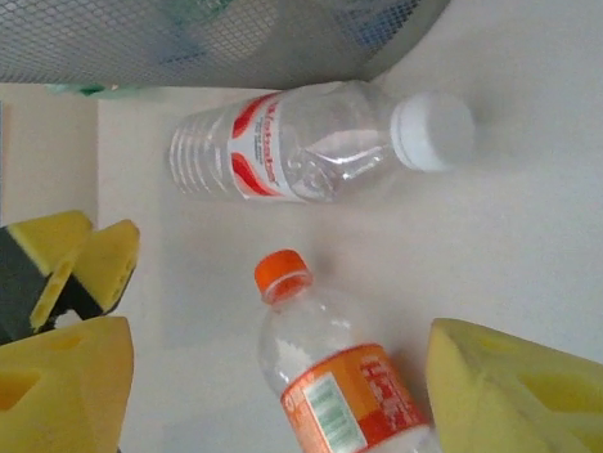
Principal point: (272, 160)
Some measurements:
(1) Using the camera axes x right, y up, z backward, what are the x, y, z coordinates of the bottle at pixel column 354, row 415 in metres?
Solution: (0.034, -0.107, -0.212)
